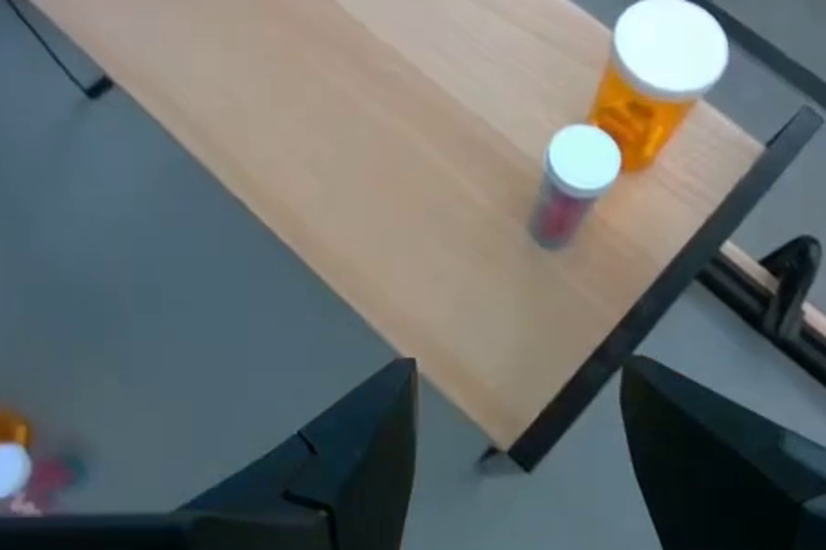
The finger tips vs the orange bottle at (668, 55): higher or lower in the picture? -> lower
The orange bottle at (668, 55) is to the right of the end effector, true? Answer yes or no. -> yes
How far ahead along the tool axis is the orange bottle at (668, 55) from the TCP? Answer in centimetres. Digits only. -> 14.2
